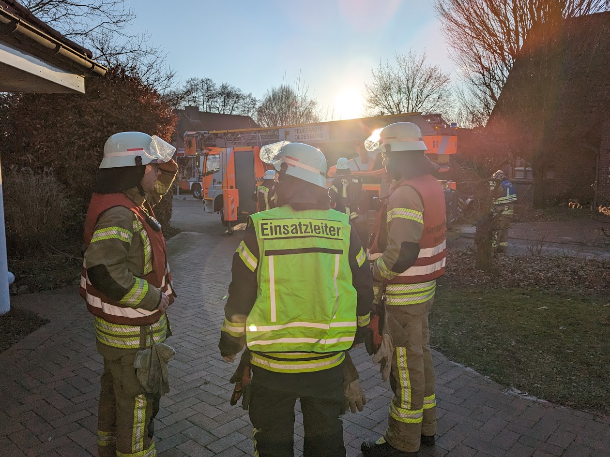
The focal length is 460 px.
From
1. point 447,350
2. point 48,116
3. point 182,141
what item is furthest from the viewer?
point 182,141

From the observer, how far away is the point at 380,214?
3305 mm

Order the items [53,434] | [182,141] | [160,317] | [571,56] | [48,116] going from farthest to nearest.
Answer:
1. [182,141]
2. [571,56]
3. [48,116]
4. [53,434]
5. [160,317]

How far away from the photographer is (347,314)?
2.32 meters

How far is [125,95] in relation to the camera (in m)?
10.4

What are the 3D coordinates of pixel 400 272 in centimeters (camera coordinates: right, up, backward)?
(61, -28, -298)

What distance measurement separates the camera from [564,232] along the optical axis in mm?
13758

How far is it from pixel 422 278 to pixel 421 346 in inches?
18.4

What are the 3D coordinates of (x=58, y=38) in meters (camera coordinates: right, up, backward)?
(-2.31, 1.79, -4.37)

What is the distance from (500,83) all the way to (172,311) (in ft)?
55.1

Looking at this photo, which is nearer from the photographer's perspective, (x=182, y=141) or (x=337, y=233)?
(x=337, y=233)

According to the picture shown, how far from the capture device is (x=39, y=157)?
10.0 meters

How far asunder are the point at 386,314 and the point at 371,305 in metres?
0.61

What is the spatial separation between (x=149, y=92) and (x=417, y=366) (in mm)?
10468

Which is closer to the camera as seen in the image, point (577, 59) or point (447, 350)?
point (447, 350)

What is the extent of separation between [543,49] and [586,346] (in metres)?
15.3

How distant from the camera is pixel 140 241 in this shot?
8.51 ft

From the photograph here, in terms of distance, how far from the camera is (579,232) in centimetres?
1369

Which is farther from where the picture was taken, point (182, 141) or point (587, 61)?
point (182, 141)

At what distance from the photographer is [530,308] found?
20.4 ft

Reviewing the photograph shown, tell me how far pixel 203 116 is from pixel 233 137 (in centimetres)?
3782

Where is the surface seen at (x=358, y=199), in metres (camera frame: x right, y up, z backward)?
(1.29, 0.70, -11.20)

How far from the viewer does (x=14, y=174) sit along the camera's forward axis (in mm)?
8672
